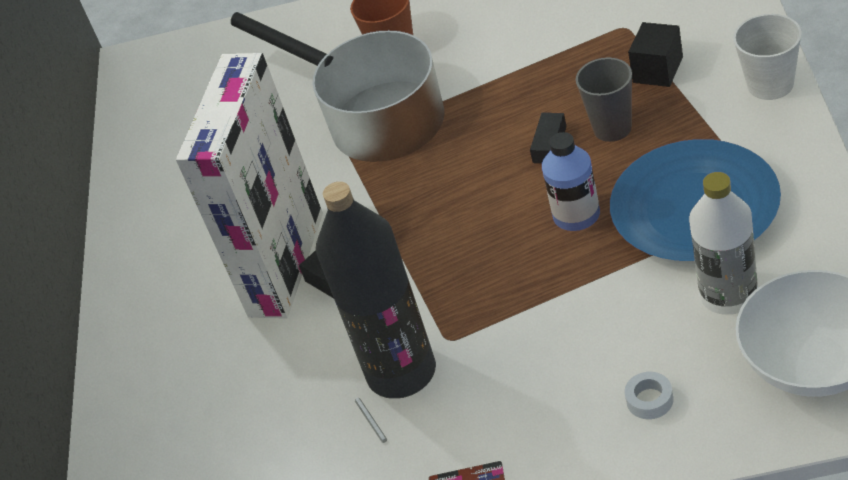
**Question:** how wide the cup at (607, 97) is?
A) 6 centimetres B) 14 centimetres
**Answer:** A

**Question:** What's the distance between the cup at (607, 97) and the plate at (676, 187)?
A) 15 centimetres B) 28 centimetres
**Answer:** A

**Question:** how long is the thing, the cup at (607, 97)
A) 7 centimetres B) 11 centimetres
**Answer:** B

